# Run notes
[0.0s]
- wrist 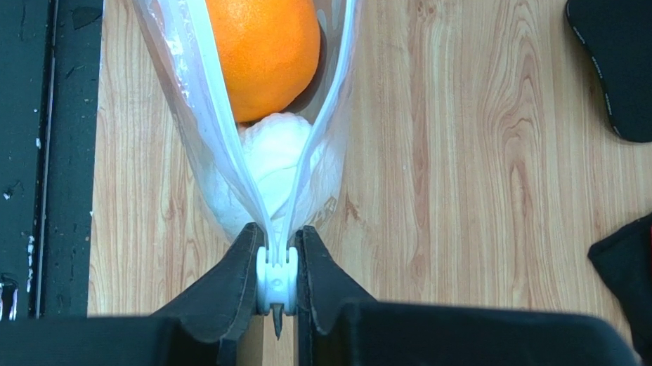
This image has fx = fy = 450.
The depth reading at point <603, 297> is 0.435m.
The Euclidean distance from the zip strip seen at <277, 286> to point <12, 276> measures 0.288m.
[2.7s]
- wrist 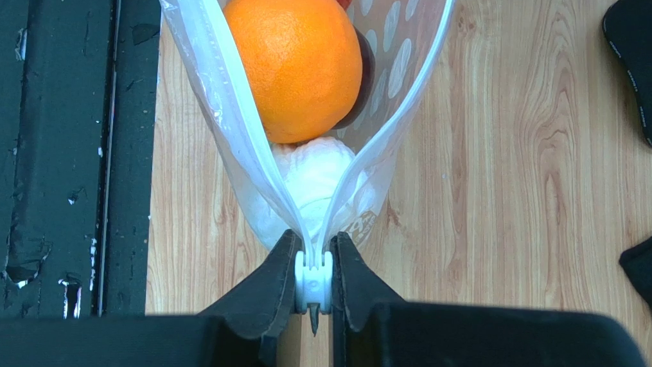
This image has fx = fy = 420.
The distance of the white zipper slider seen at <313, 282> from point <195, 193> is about 0.248m.
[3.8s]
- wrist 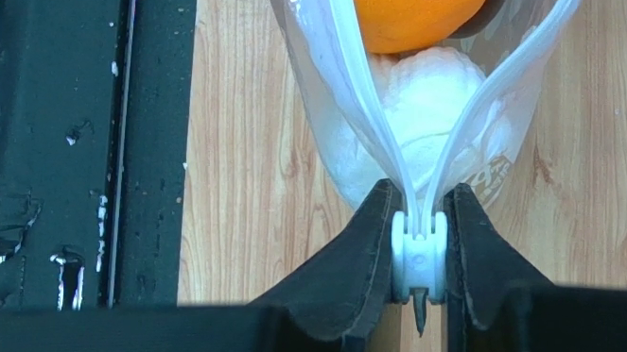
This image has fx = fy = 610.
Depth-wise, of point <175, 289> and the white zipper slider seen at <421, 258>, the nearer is the white zipper slider seen at <421, 258>.
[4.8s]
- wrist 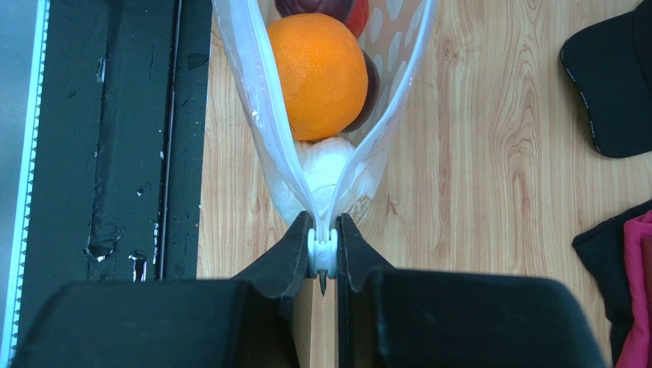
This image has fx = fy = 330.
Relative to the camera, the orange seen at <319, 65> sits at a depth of 0.174m.
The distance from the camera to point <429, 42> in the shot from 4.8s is 0.383m.
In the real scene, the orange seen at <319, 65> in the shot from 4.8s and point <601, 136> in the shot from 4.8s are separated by 0.384m, point to point.
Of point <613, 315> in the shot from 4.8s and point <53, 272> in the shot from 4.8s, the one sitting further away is point <613, 315> in the shot from 4.8s.
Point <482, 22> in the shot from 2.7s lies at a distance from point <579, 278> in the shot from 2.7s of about 0.256m.
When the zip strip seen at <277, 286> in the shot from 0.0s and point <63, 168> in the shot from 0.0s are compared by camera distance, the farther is point <63, 168> in the shot from 0.0s.
